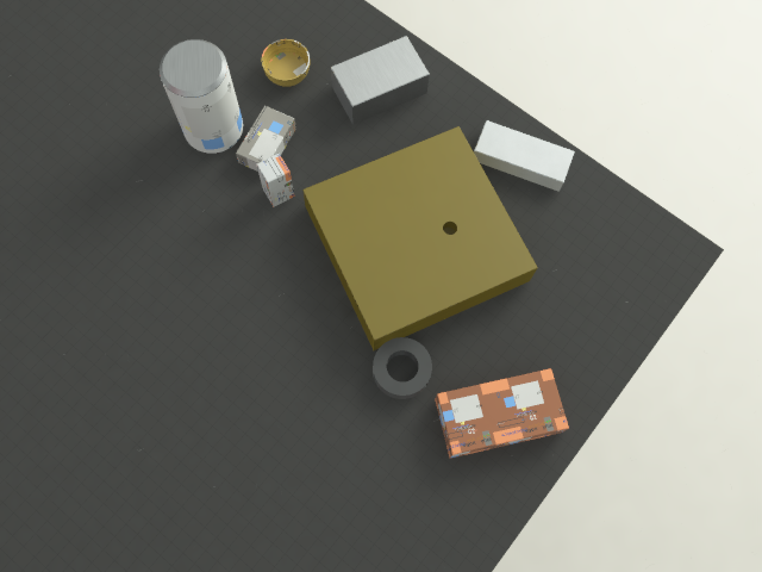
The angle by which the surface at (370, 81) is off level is 0°.
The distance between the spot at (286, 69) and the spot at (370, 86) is 11cm.
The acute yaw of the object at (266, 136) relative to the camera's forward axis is 22°.
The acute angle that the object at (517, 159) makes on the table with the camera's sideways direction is 22°.
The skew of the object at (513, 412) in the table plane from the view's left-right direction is 13°.
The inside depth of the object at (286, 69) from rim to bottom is 2cm.
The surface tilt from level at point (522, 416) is 0°.
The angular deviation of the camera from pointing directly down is 19°.
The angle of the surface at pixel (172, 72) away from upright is 90°.
